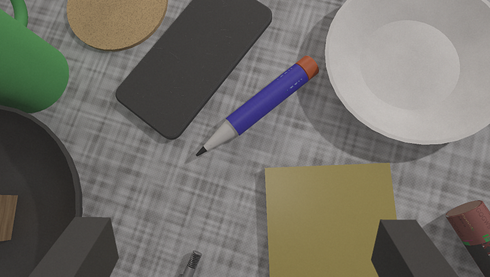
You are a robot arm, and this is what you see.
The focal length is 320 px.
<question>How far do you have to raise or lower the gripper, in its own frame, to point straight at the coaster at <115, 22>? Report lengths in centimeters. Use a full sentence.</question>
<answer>In the gripper's frame, the coaster at <115, 22> sits relative to its pointing line, up or down, at 4.6 centimetres up.</answer>
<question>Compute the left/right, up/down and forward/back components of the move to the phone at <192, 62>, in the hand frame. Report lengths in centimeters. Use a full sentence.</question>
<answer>Measured from the fingertips in the gripper frame, the phone at <192, 62> lies 4.7 centimetres to the left, 1.6 centimetres up and 19.9 centimetres forward.</answer>
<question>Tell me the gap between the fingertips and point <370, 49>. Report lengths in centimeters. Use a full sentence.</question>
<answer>The distance separating point <370, 49> from the fingertips is 22.6 centimetres.</answer>
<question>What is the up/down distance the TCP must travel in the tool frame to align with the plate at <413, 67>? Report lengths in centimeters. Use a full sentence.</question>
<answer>The gripper's vertical error to the plate at <413, 67>, expressed in its own frame, is 1.5 centimetres up.</answer>
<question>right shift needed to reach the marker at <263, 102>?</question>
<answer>Yes</answer>
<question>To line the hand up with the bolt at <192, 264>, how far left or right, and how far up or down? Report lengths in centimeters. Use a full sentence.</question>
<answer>The gripper is lined up with the bolt at <192, 264> once it moves 4.1 centimetres to the left and 11.7 centimetres down.</answer>
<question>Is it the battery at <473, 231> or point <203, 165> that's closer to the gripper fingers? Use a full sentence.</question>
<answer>In the comparison of the battery at <473, 231> and point <203, 165>, the gripper's nearest is point <203, 165>.</answer>
